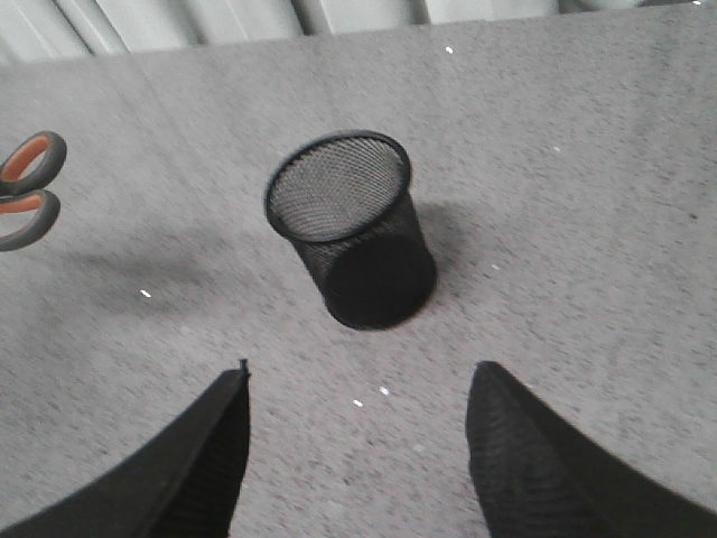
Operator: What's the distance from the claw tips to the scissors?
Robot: About 28.5 cm
